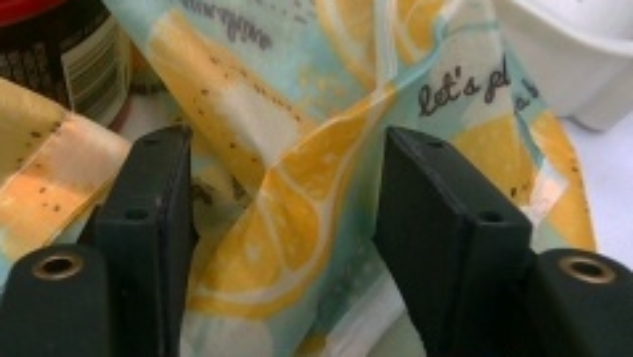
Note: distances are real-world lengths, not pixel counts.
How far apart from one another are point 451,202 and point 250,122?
35 millimetres

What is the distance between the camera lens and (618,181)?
187mm

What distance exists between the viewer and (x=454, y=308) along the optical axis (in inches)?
2.99

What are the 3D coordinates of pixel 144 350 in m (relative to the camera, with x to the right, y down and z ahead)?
(-0.022, 0.022, 0.073)

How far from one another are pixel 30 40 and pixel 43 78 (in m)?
0.011

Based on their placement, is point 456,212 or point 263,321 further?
point 263,321

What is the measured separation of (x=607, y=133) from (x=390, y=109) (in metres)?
0.126

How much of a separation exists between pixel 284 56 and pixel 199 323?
0.181 ft

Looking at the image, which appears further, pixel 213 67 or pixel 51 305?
pixel 213 67

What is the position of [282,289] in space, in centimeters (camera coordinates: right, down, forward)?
(-0.6, 2.0, 10.3)

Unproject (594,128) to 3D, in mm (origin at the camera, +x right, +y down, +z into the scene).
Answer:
(85, -16, 191)

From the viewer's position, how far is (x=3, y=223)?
0.086m

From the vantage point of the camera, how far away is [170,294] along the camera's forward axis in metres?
0.074

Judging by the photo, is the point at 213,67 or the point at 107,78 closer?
the point at 213,67

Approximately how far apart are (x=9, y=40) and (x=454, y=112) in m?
0.081

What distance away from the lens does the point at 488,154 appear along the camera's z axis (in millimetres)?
111

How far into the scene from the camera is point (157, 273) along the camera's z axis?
7.0 centimetres

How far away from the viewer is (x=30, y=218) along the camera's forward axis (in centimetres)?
8.7

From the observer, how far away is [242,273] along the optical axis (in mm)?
101

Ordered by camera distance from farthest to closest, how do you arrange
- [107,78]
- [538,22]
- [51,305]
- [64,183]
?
[538,22], [107,78], [64,183], [51,305]

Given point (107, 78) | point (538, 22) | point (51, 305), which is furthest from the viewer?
point (538, 22)

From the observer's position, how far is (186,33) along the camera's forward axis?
0.327 feet
